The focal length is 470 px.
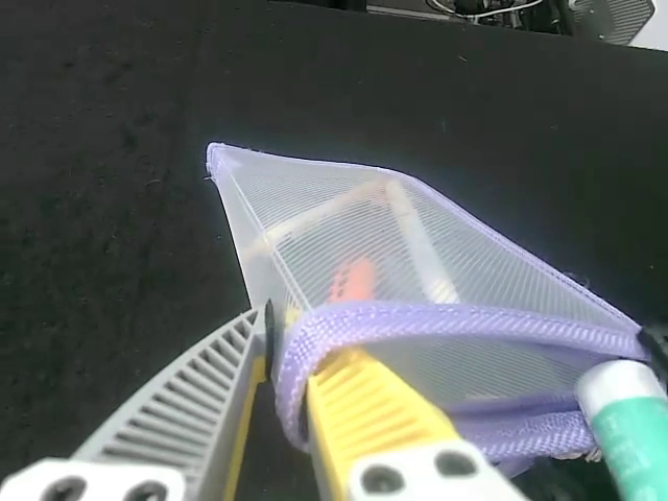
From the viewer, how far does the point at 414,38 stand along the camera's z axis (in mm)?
354

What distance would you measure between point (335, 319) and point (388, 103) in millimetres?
246

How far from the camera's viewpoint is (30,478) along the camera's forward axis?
0.067 meters

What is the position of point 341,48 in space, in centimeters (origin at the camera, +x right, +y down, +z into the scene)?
(1.5, -14.1, 34.4)

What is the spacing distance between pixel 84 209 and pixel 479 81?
0.906 feet

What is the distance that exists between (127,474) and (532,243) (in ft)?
0.891

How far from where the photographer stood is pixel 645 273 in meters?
0.285

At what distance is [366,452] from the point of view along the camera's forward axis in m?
0.084

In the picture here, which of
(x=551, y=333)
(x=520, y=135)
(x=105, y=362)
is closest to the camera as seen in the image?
(x=551, y=333)

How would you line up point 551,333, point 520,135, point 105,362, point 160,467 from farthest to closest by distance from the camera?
1. point 520,135
2. point 105,362
3. point 551,333
4. point 160,467

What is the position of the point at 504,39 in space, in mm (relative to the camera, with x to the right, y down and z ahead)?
(139, -155, 362)

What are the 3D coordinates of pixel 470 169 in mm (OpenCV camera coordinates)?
(96, -48, 308)

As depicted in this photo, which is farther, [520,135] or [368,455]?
[520,135]

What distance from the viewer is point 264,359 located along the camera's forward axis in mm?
122

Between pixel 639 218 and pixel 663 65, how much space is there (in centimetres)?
15.2

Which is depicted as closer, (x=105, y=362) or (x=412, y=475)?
(x=412, y=475)

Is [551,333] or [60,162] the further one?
[60,162]

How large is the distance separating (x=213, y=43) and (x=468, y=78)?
183 millimetres

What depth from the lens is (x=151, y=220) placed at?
27.2cm

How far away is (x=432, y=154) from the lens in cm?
31.1

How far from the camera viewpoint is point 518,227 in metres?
0.292

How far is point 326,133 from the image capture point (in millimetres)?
311

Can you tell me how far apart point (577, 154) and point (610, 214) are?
4.6cm
